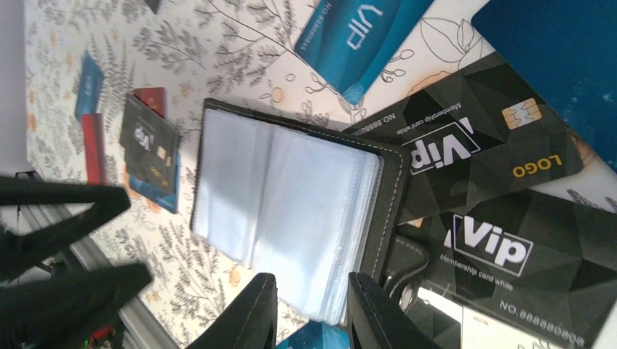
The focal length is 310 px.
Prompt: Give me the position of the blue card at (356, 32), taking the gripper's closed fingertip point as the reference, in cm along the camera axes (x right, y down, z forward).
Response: (2.1, -10.6, 5.9)

